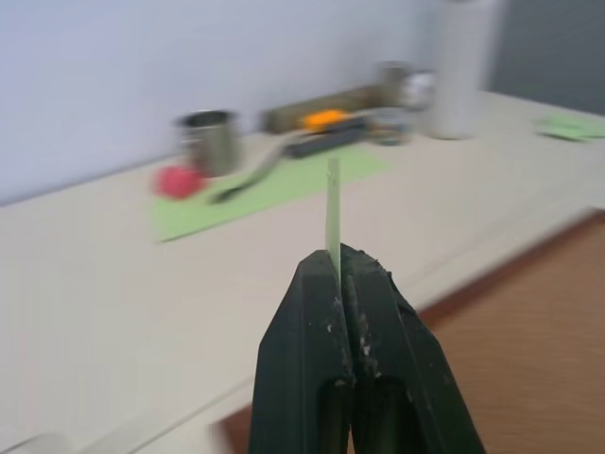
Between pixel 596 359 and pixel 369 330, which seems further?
pixel 596 359

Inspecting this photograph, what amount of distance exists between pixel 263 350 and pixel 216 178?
1.509ft

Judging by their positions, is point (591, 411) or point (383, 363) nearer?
point (383, 363)

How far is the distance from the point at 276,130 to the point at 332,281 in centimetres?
60.7

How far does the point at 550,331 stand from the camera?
9.84 inches

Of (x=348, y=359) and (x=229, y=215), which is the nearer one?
(x=348, y=359)

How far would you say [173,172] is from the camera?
0.464 m

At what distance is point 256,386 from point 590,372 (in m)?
0.254

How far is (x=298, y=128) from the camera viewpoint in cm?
66.2

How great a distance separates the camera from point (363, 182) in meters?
0.469

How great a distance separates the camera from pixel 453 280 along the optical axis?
0.310 m

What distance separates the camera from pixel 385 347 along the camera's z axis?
61 mm

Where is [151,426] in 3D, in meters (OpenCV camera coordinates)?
(-0.092, 0.120, 0.224)

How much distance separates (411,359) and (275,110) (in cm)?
62.9

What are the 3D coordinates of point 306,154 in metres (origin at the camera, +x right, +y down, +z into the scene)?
(0.006, -0.108, 0.542)

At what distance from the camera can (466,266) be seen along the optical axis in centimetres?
32.4

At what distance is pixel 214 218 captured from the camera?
16.55 inches

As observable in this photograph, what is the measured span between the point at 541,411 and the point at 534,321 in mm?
70

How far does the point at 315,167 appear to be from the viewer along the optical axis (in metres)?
0.513

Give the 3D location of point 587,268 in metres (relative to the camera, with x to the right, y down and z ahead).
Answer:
(0.231, 0.032, 0.297)

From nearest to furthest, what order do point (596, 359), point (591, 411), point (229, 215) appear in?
point (591, 411)
point (596, 359)
point (229, 215)

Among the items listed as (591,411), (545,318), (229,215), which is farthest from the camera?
(229,215)

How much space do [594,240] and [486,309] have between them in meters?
0.145
